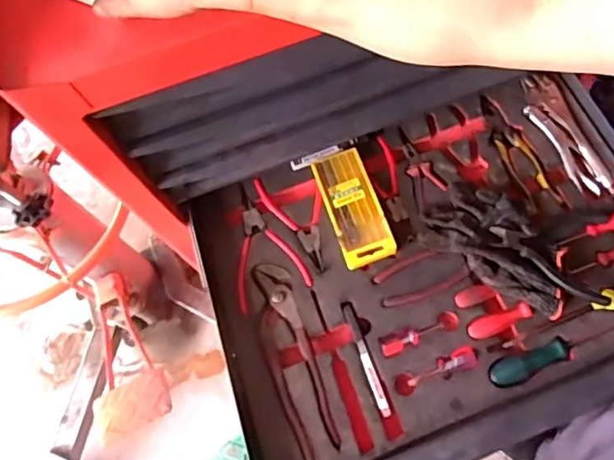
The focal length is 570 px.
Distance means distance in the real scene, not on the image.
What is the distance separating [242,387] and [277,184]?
0.848ft

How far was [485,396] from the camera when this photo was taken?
0.677 meters

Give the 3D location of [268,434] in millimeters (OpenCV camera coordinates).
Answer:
(-40, 227, 715)

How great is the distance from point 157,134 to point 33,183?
0.426m

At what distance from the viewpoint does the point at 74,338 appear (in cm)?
151.0

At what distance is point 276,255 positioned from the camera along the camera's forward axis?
2.541 feet

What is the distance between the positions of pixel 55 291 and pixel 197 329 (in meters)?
0.578

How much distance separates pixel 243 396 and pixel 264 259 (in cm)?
16.3

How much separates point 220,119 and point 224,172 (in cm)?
11.2

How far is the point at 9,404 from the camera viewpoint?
1.468 m

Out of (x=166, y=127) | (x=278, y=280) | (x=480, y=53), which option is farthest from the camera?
(x=278, y=280)

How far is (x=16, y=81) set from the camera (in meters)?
0.489

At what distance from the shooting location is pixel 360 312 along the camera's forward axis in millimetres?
734

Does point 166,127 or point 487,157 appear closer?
point 166,127

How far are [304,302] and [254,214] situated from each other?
0.138 metres

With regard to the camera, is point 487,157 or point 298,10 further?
point 487,157

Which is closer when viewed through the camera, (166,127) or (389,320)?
(166,127)

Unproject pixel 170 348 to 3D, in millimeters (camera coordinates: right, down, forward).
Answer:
(-312, 265, 1451)

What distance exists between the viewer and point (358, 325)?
0.730 meters

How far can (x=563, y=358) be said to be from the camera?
2.215ft

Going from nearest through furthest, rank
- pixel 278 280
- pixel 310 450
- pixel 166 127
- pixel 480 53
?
pixel 480 53, pixel 166 127, pixel 310 450, pixel 278 280

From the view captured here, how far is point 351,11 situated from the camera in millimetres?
361

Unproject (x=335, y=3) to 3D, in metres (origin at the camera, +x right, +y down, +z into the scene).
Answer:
(0.019, -0.151, 0.362)
